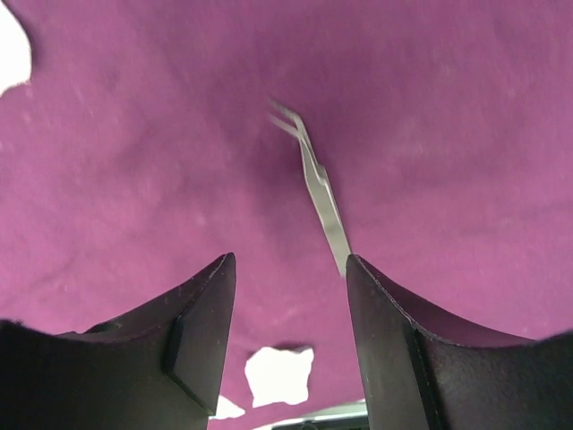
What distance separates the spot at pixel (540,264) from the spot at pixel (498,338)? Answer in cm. 17.0cm
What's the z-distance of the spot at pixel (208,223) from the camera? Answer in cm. 16.8cm
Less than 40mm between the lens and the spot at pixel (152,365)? No
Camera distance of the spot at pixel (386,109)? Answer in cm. 13.0cm
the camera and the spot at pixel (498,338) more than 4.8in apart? No
